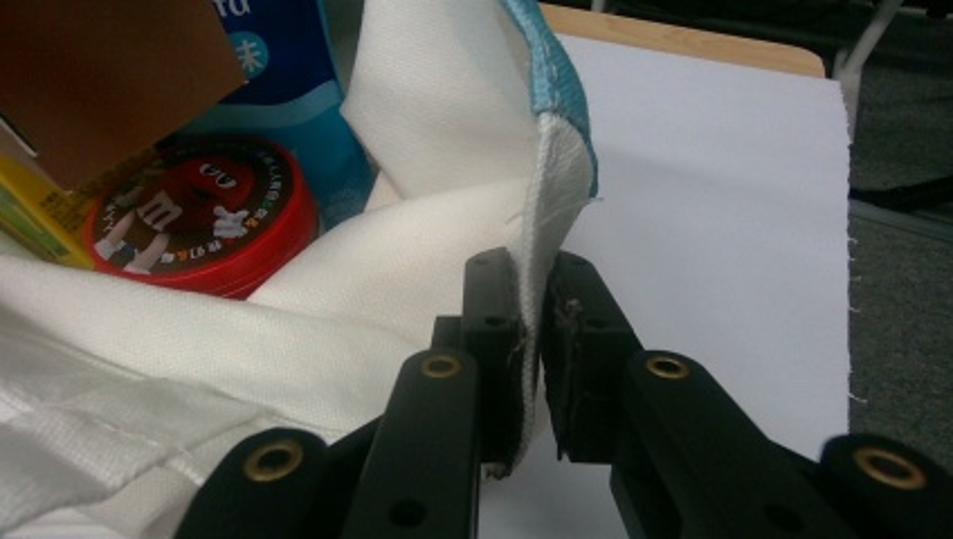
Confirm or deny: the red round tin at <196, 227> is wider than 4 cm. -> yes
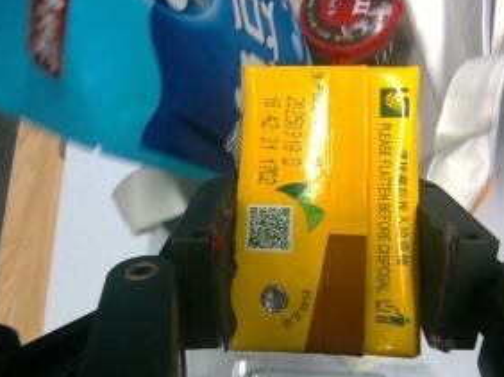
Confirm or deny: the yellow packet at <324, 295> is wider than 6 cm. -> no
